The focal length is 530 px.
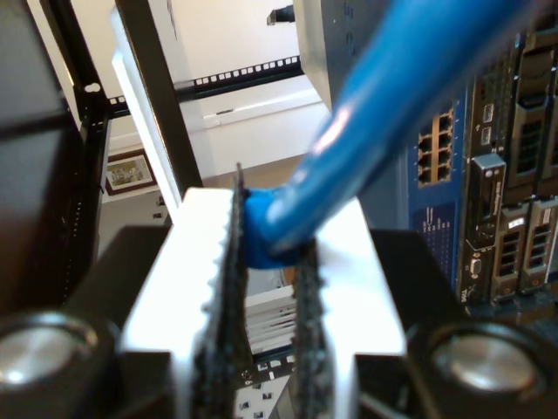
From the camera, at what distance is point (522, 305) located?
1.546 ft

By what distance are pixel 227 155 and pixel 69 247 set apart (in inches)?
101.84

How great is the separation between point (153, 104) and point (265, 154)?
296.5 cm

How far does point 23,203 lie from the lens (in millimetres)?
565

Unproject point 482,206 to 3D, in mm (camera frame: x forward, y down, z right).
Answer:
(392, -1, 145)

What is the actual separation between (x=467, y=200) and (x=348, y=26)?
0.565ft

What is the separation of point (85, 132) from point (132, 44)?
611 millimetres

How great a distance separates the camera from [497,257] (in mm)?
441

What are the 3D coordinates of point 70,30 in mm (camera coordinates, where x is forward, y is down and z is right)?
(835, -276, -335)

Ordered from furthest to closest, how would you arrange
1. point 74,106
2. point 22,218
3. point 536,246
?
point 74,106 → point 22,218 → point 536,246

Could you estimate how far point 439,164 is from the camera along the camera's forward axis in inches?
15.24

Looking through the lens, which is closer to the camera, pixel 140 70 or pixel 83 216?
pixel 140 70

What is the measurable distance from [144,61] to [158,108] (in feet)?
0.090

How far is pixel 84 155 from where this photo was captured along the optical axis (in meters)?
0.805

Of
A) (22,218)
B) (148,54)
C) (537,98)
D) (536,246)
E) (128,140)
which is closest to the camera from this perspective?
(148,54)

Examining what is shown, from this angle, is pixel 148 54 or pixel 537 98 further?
pixel 537 98

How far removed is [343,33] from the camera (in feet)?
1.516

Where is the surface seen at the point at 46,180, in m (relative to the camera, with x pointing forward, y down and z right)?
(0.648, -0.033, -0.289)

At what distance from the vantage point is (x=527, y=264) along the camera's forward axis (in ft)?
1.490

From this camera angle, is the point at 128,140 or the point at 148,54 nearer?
the point at 148,54

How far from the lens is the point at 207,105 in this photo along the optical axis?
10.074ft

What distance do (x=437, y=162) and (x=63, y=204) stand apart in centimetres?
49.7

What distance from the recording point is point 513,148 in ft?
1.252
